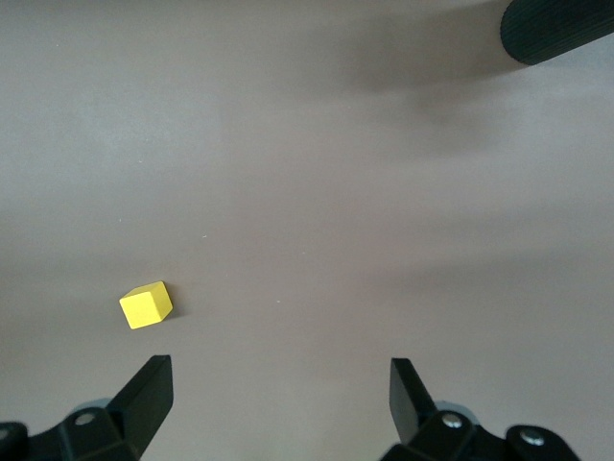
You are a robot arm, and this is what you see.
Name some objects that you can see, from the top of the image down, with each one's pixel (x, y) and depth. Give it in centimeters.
dark green cylinder: [533, 32], 43.7 cm
yellow cube: [145, 305], 53.4 cm

